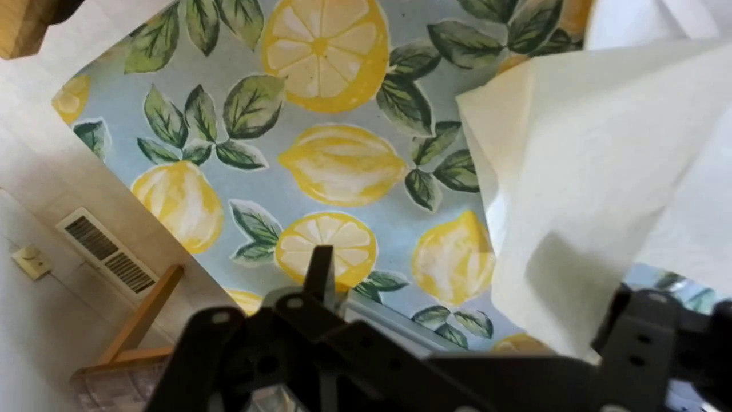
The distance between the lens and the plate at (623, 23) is 23.4 cm.
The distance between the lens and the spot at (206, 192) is 31.2 cm.
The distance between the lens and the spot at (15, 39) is 28.3 cm.
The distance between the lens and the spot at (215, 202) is 31.6 cm.
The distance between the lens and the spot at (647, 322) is 9.9 cm.
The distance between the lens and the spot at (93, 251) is 129.1 cm.
